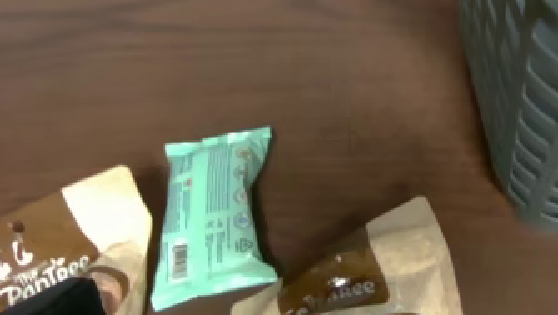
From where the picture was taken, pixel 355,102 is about 46.1 centimeters away.
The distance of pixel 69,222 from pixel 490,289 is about 28.9 centimeters.
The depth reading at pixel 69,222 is 38.9 centimeters.
